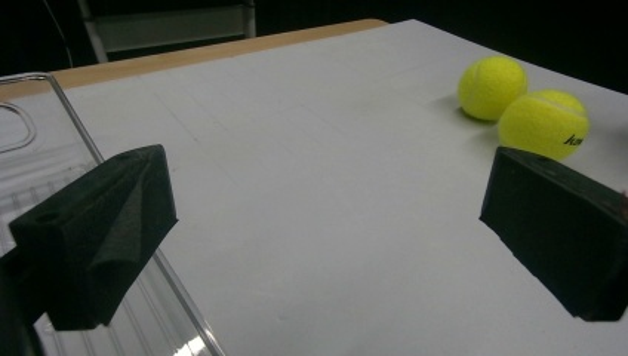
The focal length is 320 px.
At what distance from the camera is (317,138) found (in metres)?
0.307

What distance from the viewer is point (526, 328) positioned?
0.183 meters

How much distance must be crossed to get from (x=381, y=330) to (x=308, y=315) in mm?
40

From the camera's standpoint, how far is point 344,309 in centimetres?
18.2

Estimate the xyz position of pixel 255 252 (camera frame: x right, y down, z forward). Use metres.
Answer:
(-0.037, 0.047, 0.205)

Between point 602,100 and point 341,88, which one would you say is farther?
point 602,100

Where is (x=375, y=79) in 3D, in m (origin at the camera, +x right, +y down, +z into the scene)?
(0.080, -0.129, 0.418)

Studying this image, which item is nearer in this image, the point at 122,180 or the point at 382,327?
the point at 122,180

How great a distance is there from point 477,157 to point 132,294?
11.86 inches

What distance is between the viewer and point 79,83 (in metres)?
0.362

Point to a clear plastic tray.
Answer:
[30,178]

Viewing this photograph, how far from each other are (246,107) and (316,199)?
0.480 feet

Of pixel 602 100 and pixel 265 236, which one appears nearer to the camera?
pixel 265 236

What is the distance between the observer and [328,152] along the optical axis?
0.960 ft

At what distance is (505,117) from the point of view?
11.28 inches

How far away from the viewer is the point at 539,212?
0.238 ft

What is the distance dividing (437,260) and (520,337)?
6.0 cm

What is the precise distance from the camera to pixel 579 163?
315 millimetres
